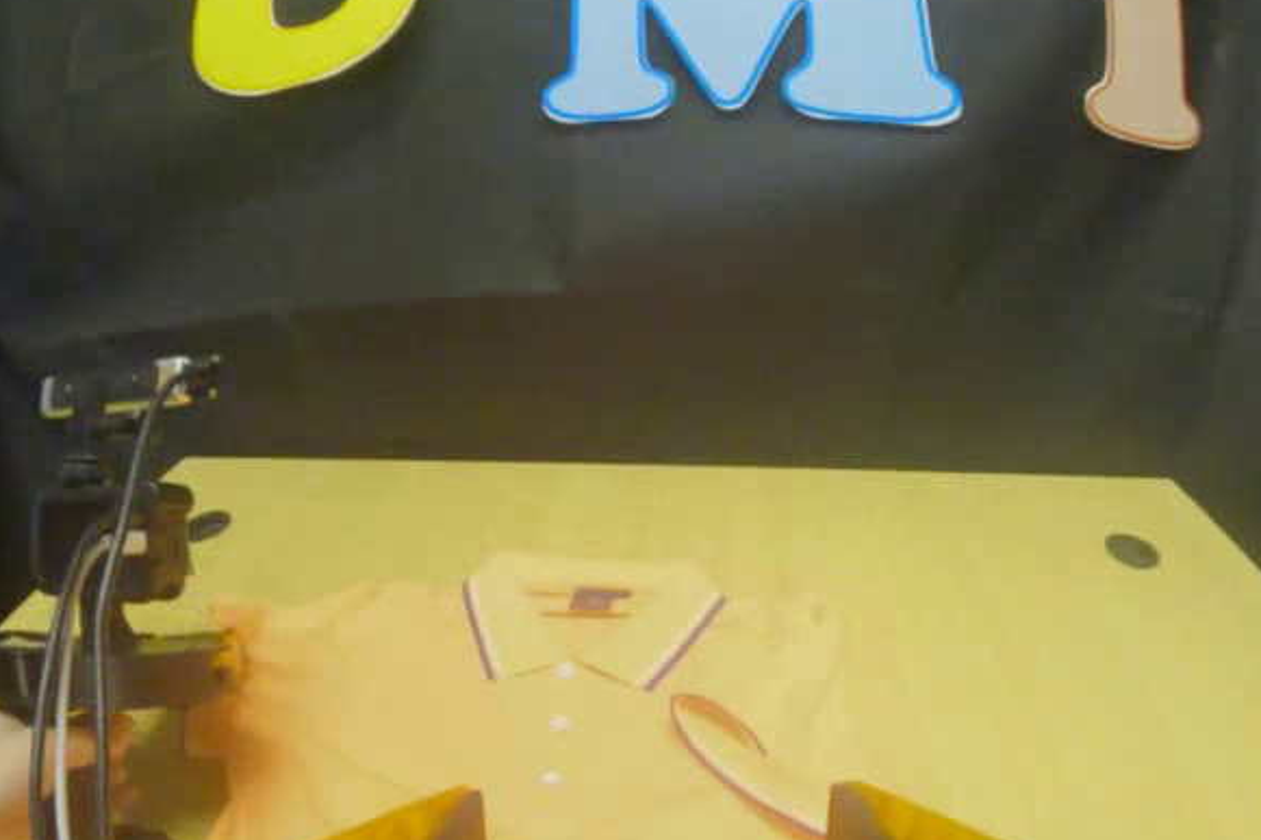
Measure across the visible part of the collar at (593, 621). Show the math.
True size: about 14.9 cm
Endpoints: (467, 614), (704, 629)
Size in pixels = sqrt((704 - 467)^2 + (629 - 614)^2) = 237 px
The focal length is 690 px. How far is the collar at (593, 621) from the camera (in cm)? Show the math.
Distance = focal length * true size / size in pixels = 690 * 14.9 / 237 = 43.4 cm
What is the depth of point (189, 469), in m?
0.621
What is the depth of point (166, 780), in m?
0.287
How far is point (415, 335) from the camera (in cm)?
58.2
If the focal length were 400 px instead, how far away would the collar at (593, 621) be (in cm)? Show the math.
Distance = focal length * true size / size in pixels = 400 * 14.9 / 237 = 25.1 cm
